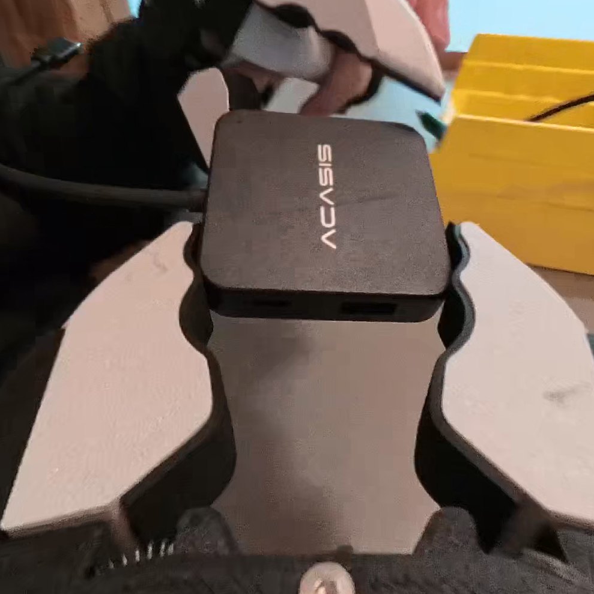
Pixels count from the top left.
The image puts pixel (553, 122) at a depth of 423 mm.
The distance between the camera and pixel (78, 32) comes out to 701 mm.
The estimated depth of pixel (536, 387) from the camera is 77 mm.
